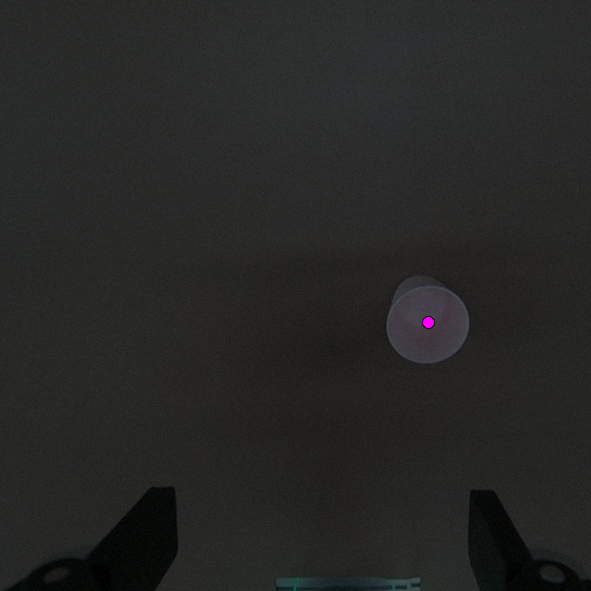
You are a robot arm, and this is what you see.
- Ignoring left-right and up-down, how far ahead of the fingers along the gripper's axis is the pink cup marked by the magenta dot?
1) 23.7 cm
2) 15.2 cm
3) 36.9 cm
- 3
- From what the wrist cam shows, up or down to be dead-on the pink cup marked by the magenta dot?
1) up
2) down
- 1
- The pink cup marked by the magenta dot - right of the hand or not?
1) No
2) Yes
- 2
